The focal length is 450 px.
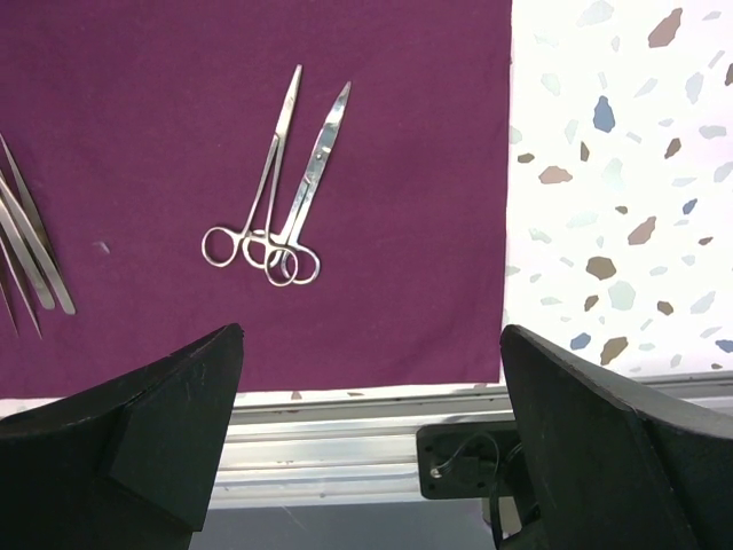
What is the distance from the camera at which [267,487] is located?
39.2 cm

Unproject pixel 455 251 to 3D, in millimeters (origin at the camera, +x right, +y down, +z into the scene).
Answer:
(54, -21, 307)

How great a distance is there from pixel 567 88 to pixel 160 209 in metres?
0.27

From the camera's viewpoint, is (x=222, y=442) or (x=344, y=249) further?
(x=344, y=249)

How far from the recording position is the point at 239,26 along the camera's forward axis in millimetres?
262

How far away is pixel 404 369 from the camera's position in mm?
342

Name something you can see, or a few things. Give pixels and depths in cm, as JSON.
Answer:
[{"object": "arm base bracket", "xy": [458, 460], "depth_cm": 36.1}, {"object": "speckled tabletop", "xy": [619, 172], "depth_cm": 28.5}]

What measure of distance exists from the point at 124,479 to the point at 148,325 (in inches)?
11.38

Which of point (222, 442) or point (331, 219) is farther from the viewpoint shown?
point (331, 219)

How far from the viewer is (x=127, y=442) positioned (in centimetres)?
8.0

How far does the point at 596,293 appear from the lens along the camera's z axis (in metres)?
0.32

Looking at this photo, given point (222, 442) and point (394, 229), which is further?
point (394, 229)

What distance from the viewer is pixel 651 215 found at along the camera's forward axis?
29.4 cm

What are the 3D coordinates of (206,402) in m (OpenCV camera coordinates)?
(-0.044, 0.031, 0.117)

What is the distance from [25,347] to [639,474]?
1.391ft

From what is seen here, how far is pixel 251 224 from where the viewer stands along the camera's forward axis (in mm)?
305

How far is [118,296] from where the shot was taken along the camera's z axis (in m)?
0.33

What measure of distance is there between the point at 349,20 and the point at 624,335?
0.28 m
